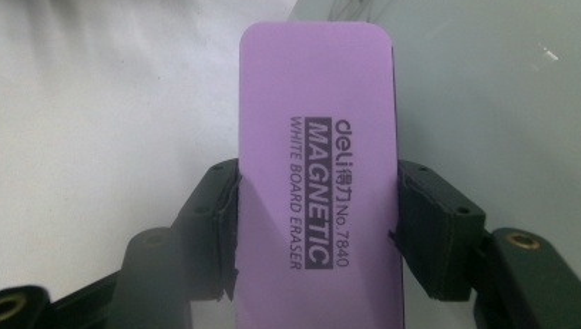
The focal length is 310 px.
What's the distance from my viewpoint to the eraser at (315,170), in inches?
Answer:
3.3 in
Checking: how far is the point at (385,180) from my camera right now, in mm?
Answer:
85 mm
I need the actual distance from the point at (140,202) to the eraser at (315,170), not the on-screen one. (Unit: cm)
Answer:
13.4 cm
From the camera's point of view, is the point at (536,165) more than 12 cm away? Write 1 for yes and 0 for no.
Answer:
0
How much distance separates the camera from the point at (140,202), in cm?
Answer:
17.8 cm
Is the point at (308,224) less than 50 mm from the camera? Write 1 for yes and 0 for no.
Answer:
0
